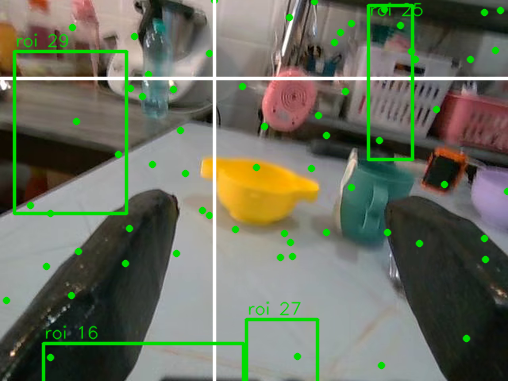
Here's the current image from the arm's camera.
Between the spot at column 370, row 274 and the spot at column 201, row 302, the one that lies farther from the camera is the spot at column 370, row 274.
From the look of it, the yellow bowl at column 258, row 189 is 34.1 cm from the camera.
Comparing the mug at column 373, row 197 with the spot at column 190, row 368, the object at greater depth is the mug at column 373, row 197.
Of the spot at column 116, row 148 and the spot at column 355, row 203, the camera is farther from the spot at column 116, row 148.
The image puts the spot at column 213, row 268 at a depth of 29.1 cm.
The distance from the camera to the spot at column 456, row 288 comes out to 6.8 cm.
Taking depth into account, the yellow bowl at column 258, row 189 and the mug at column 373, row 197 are 12.3 cm apart.
